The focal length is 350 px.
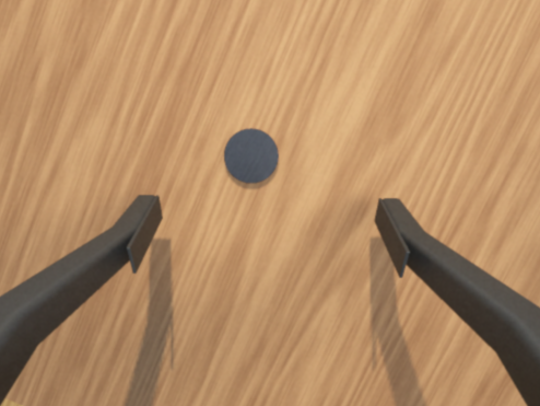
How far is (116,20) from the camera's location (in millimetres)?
131

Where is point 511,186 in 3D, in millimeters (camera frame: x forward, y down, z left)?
(137, -7, -95)

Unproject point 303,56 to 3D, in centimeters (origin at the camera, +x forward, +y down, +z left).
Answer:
(13.2, -5.7, -1.3)

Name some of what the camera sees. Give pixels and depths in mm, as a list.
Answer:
- coin [250, 155]: 135 mm

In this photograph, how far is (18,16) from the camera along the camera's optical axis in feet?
0.433

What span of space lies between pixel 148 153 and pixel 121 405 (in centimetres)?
11.0

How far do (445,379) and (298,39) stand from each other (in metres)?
0.151

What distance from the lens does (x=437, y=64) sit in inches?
5.18

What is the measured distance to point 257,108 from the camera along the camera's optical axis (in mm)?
135

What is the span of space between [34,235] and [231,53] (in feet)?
0.361

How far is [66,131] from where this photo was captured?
137 mm

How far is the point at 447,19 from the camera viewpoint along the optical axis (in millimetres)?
129

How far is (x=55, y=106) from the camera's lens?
0.136m

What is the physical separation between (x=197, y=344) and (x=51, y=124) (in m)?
0.108

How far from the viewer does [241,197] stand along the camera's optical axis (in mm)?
140
